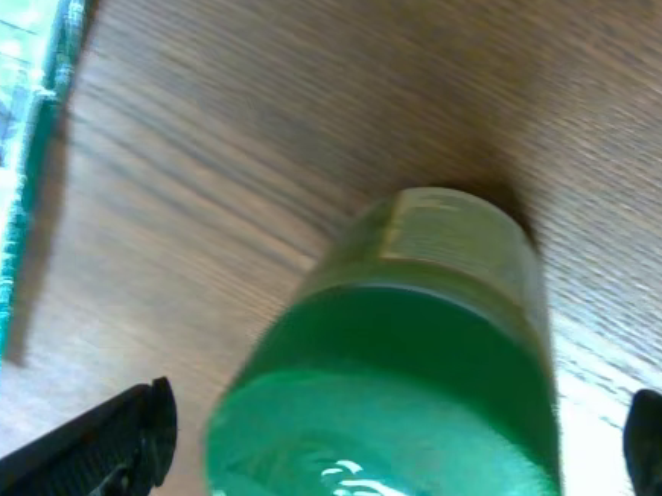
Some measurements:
- Camera-to-point at (327, 356) range (centimetres)? A rough figure will do.
= 8
- what is distance of the point at (466, 166) to the camera
Answer in centimetres. A rough figure will do.
= 14
- What depth does the camera see the point at (350, 463) at (centimetres)? A rough figure will do.
= 8
- If I'm looking through this camera, how far away is the point at (232, 55) (centimetres)? A rough figure will do.
= 15
